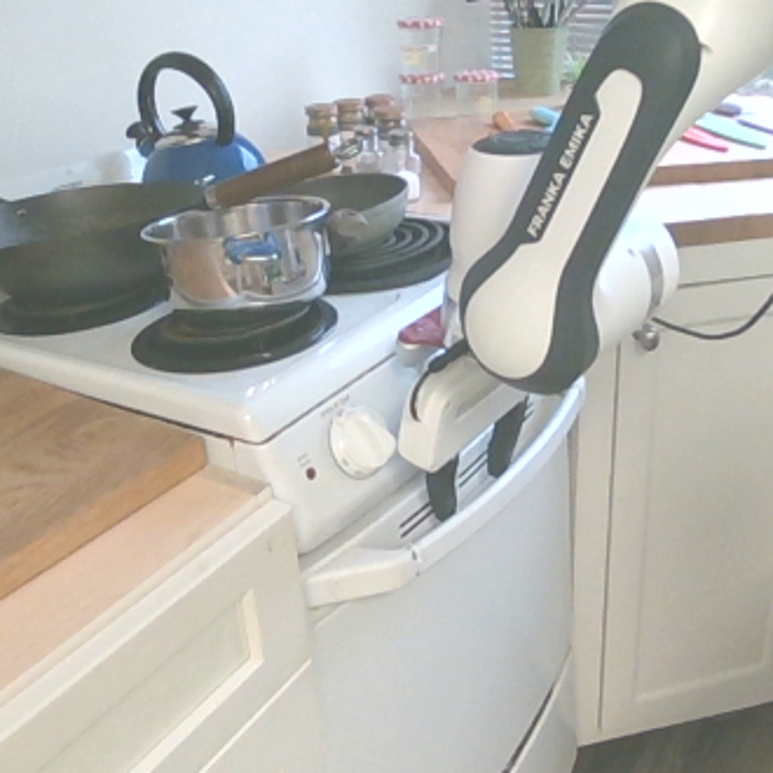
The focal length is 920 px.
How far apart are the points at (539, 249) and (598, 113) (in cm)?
8.9
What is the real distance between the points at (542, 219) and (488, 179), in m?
0.11
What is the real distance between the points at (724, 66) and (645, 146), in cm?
5.9
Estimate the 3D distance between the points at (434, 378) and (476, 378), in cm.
4.2
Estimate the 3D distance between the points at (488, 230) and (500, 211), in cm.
1.7
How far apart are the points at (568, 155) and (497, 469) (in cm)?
41.6
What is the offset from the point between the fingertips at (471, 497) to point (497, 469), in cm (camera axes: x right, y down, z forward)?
2.6, -2.2, 2.3
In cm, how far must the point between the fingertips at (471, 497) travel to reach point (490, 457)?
4.5
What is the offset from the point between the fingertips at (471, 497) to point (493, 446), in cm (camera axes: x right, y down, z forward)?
2.1, -4.6, 1.5
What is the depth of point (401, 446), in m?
0.73
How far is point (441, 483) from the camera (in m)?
0.78
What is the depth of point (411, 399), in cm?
70.9
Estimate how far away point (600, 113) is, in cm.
51.7
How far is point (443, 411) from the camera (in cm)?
70.2
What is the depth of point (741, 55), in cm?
49.9
